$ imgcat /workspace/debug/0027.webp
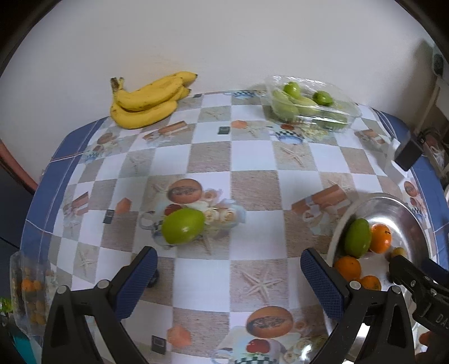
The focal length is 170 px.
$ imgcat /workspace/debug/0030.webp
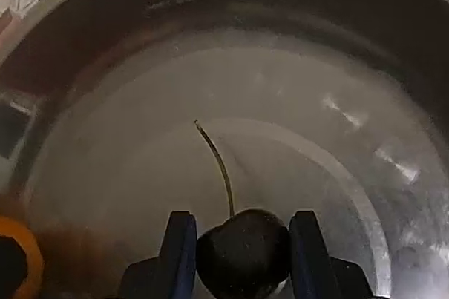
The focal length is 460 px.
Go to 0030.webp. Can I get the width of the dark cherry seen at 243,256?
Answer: Somewhere near 2.8 centimetres.
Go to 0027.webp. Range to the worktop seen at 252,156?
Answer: It's about 25.0 centimetres away.
